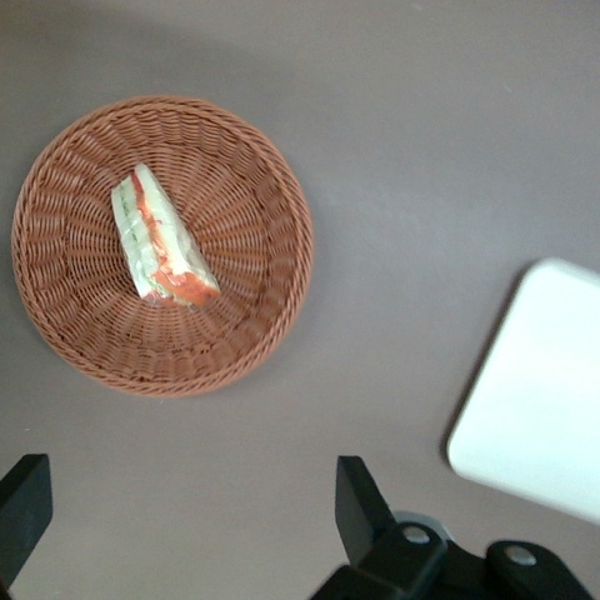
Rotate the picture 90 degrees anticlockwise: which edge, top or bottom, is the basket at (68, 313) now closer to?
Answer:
Bottom.
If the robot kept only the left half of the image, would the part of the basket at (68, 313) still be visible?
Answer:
Yes.
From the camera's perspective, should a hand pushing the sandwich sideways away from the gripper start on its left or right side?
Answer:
Right.
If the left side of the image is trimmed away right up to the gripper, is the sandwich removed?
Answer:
Yes.
